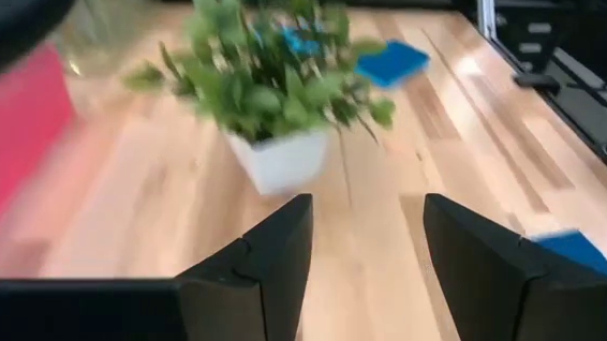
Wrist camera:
Depth-wise, along the approach, the plant at (264, 73) lies in front of the fingers by 0.13 m.
To be in line with the plant at (264, 73), the fingertips should slide 0.06 m left.
